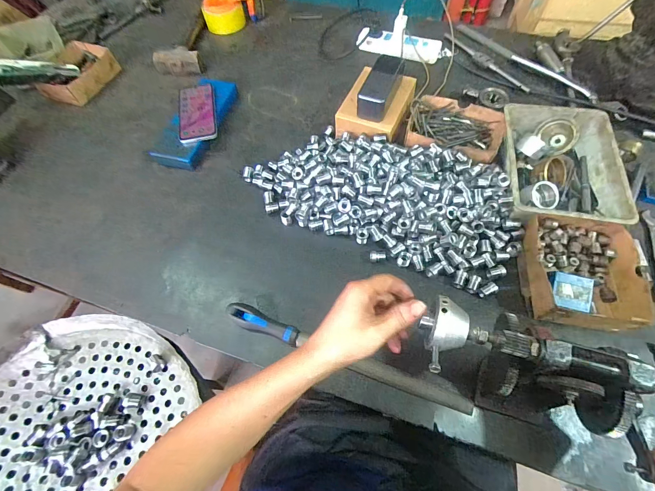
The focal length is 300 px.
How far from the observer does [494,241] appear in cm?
50.2

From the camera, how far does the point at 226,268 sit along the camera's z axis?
508mm

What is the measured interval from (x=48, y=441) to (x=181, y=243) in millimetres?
334

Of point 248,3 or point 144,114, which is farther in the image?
point 248,3

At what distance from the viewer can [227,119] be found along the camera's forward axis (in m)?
0.665

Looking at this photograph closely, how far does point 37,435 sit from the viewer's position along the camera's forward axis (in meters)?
0.440

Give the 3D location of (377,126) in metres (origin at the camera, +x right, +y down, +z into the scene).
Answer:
(0.097, -0.232, 0.593)

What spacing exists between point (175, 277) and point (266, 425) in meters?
0.316

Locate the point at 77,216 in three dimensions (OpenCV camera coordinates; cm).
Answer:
(-46.6, -5.4, 56.7)

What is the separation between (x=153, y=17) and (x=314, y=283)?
1008mm

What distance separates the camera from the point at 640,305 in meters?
0.422

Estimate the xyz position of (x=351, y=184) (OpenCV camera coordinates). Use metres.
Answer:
(0.042, -0.104, 0.523)

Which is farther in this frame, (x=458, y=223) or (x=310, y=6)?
(x=310, y=6)

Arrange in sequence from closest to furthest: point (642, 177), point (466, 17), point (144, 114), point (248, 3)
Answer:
1. point (642, 177)
2. point (144, 114)
3. point (248, 3)
4. point (466, 17)

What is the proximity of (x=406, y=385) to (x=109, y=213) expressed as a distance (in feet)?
1.951

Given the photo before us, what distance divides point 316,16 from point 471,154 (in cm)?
66.1

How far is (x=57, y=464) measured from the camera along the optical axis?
417 millimetres

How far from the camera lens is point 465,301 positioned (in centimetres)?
46.9

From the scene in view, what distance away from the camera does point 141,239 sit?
1.766 feet

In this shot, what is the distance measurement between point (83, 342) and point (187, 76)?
630 millimetres

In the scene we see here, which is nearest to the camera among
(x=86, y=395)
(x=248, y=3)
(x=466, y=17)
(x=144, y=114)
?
(x=86, y=395)

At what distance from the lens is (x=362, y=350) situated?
0.278 meters
